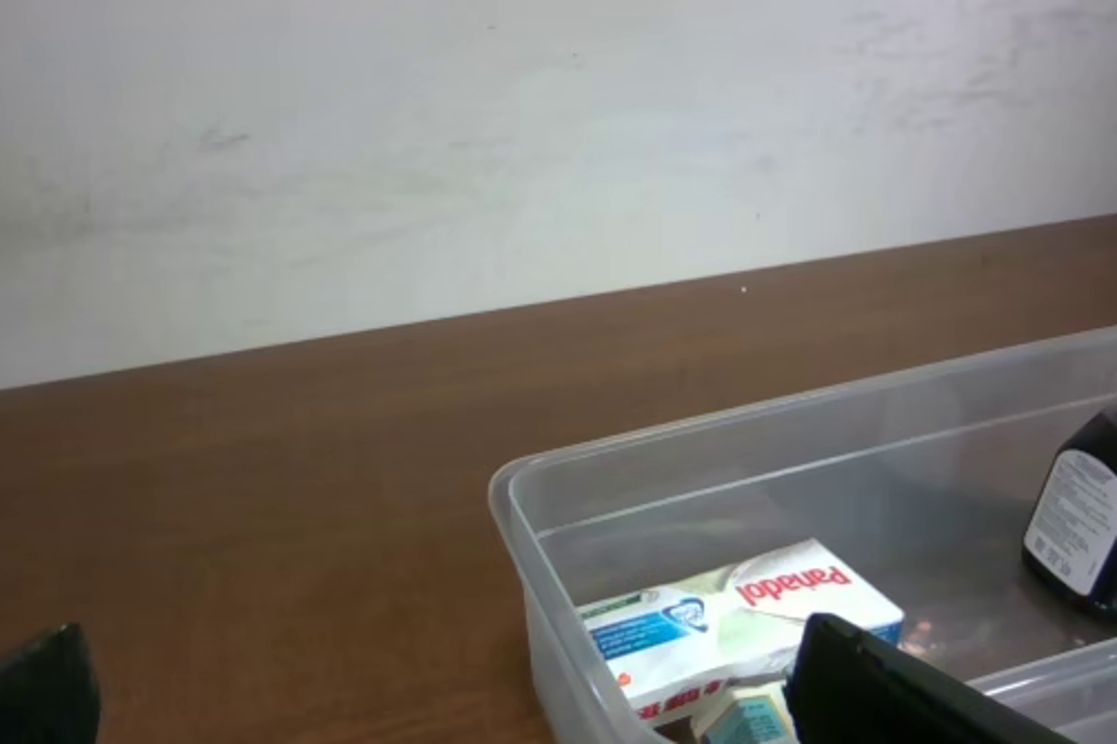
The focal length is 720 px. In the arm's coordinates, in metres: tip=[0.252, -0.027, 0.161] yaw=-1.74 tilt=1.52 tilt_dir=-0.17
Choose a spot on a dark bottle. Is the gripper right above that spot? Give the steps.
Dark bottle: pixel (1093, 534)
Going straight down, the gripper lands: below the picture
Offset right in the picture: about 0.246 m
Offset up in the picture: about 0.157 m
Picture right, in the arm's axes = (cos(yaw), sin(yaw)) = (cos(-1.74), sin(-1.74)) = (-0.168, -0.986)
Picture up, in the arm's axes = (-sin(yaw), cos(yaw)) = (0.986, -0.168)
Move = offset right * picture right + offset up * picture up = 0.246 * (-0.168, -0.986) + 0.157 * (0.986, -0.168) = (0.113, -0.269) m
Goal = tip + move = (0.252, -0.027) + (0.113, -0.269) = (0.365, -0.296) m
Length of the move = sqrt(0.113^2 + (-0.269)^2) = 0.292 m
Lined up (within 0.02 m)? 0.292 >= 0.02, so no
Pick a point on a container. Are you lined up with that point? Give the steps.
Container: pixel (889, 465)
Going straight down, the gripper lands: below the picture
Offset right in the picture: about 0.178 m
Offset up in the picture: about 0.188 m
Picture right, in the arm's axes = (cos(yaw), sin(yaw)) = (cos(-1.74), sin(-1.74)) = (-0.168, -0.986)
Picture up, in the arm's axes = (-sin(yaw), cos(yaw)) = (0.986, -0.168)
Move = offset right * picture right + offset up * picture up = 0.178 * (-0.168, -0.986) + 0.188 * (0.986, -0.168) = (0.155, -0.207) m
Goal = tip + move = (0.252, -0.027) + (0.155, -0.207) = (0.407, -0.234) m
Length of the move = sqrt(0.155^2 + (-0.207)^2) = 0.259 m
Lined up (within 0.02 m)? 0.259 >= 0.02, so no
